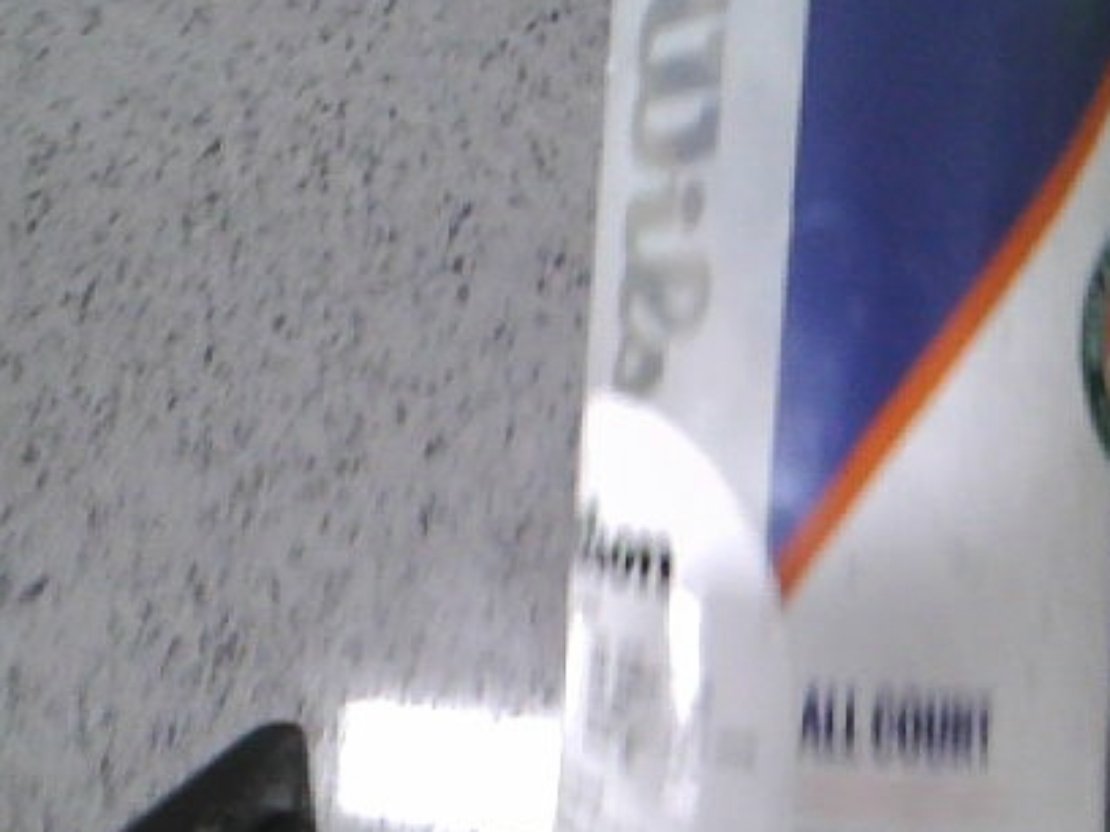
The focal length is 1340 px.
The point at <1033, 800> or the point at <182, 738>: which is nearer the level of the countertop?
the point at <182, 738>

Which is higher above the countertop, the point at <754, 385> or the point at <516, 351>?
the point at <754, 385>

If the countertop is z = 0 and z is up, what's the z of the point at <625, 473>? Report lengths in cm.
11.1 cm

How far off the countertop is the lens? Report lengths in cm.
22.7 cm

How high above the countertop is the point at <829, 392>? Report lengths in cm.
11.7 cm

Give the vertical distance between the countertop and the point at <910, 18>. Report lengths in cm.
11.7 cm

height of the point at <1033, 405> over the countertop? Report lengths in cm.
11.1 cm

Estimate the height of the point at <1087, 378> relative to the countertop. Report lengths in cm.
10.7 cm

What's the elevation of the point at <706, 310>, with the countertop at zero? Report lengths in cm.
11.5 cm

